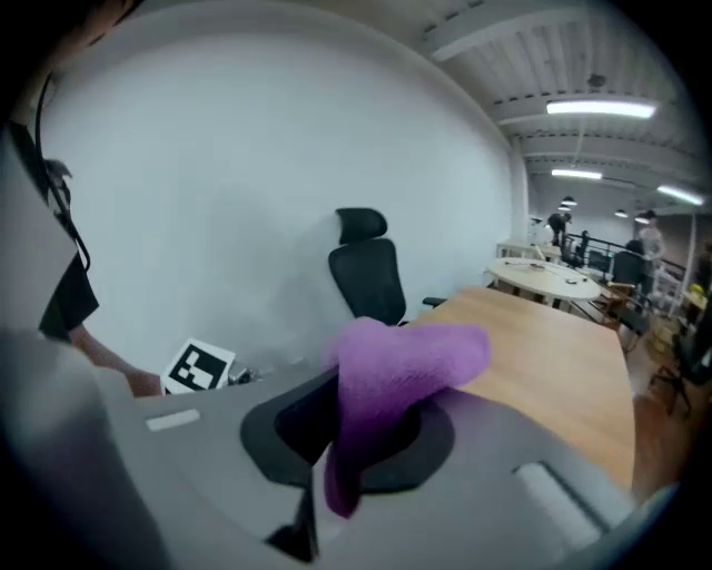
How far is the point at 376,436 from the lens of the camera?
0.217 ft

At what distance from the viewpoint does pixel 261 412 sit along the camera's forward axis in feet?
0.16

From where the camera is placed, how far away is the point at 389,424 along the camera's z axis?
6.4 centimetres

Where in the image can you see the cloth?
(401, 373)

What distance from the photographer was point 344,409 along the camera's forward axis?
7.2 cm
